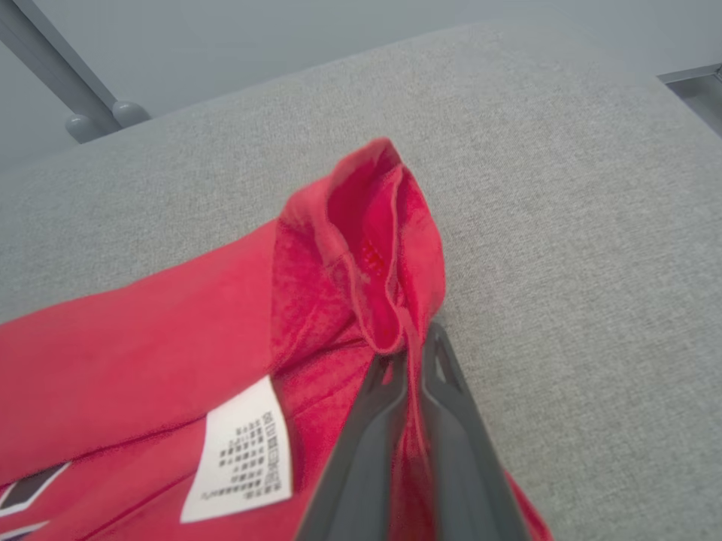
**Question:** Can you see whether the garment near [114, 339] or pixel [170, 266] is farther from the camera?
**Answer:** Pixel [170, 266]

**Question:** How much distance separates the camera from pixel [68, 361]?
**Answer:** 0.152 m

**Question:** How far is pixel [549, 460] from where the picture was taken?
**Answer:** 0.108 m

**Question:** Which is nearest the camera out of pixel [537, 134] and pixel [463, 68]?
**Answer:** Pixel [537, 134]

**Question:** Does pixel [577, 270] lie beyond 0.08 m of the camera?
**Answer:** Yes

